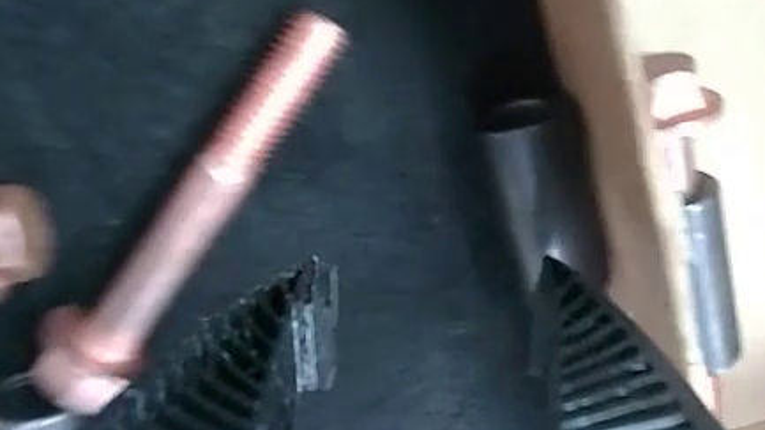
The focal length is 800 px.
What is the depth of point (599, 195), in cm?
14.7
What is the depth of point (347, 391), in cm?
16.2
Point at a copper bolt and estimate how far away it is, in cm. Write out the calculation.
Position in the image: (92, 351)
Endpoints: (53, 401), (312, 12)
Apparent size = sqrt((312 - 53)^2 + (401 - 12)^2) = 467 px
Real size: about 8.2 cm
Distance = focal length * real size / apparent size = 800 * 8.2 / 467 = 14.0 cm
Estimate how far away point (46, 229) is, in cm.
14.3
